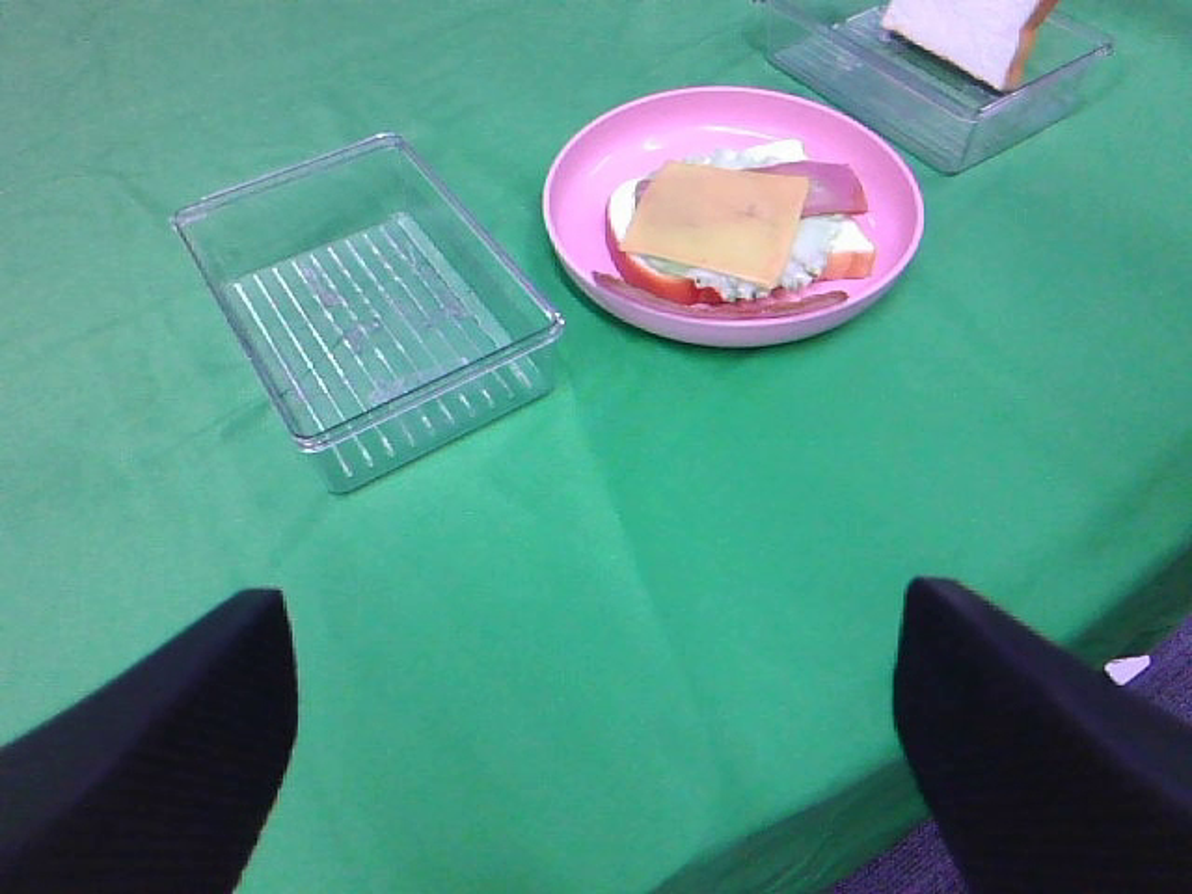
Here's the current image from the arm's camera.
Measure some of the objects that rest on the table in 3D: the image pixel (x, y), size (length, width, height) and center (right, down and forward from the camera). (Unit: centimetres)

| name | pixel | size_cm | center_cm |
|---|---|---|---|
| clear plastic container | [382, 325] | [18.9, 13.2, 4.8] | [-11.7, -7.7, 47.5] |

